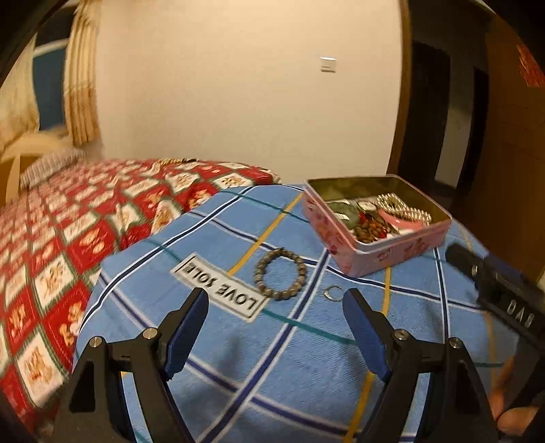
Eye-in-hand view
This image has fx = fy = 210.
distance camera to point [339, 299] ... 0.188 m
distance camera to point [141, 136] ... 1.636 m
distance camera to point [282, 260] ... 0.233 m
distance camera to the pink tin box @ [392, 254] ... 0.208 m
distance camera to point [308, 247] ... 0.250 m
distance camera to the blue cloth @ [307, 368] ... 0.134 m
